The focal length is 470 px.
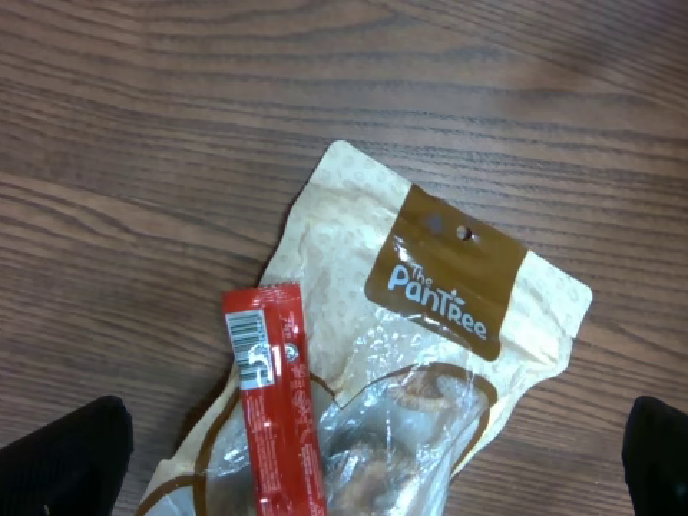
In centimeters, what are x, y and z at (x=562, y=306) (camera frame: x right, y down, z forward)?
(11.1, 2.4, 23.1)

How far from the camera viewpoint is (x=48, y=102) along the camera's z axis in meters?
0.213

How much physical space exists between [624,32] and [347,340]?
0.215m

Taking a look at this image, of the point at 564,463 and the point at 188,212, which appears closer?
the point at 188,212

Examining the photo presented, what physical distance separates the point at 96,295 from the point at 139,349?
31 mm

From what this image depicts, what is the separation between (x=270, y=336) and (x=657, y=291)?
8.08 inches

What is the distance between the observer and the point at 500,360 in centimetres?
20.9

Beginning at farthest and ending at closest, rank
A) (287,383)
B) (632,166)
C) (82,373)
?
(632,166) → (82,373) → (287,383)

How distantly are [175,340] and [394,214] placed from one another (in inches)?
4.63

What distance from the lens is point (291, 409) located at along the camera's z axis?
19.6 cm

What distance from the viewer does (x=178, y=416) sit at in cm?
22.2

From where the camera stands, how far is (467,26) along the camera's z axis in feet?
0.749

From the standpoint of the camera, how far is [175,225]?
219mm

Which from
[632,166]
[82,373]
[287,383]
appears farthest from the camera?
[632,166]

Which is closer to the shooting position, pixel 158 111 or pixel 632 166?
pixel 158 111

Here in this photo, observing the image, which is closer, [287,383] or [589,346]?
[287,383]

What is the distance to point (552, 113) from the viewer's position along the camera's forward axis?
0.233m

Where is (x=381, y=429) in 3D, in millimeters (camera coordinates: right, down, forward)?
(17, 77, 208)

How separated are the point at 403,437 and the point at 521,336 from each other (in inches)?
2.88

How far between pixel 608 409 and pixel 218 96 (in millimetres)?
255

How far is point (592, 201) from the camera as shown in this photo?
0.236 metres

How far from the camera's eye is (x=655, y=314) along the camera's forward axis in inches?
9.50

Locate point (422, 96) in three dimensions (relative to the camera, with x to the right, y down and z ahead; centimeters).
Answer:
(3.9, -7.9, 22.7)
